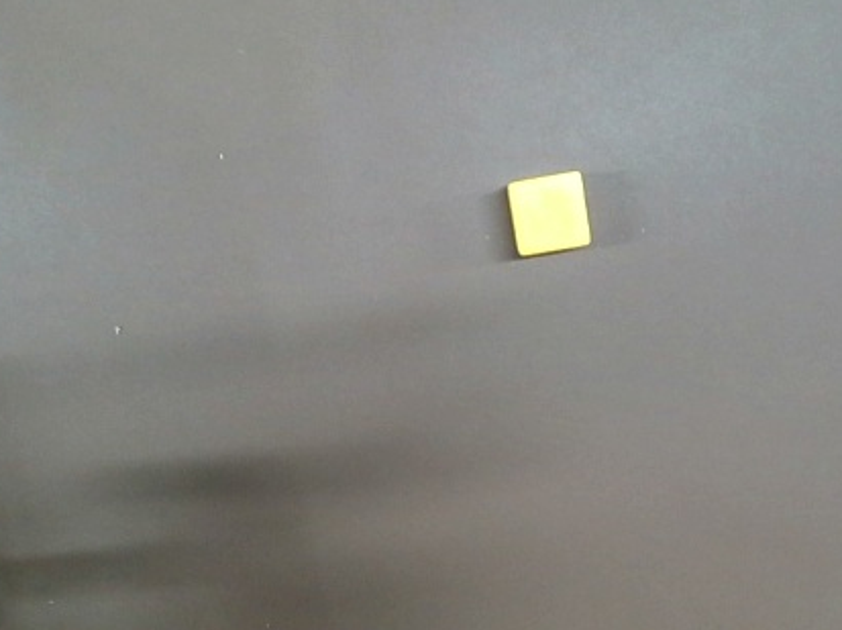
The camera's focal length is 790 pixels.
Query: Tell me the width of the yellow block near (547, 206) in the real world. I need it in cm.
Result: About 5.0 centimeters.
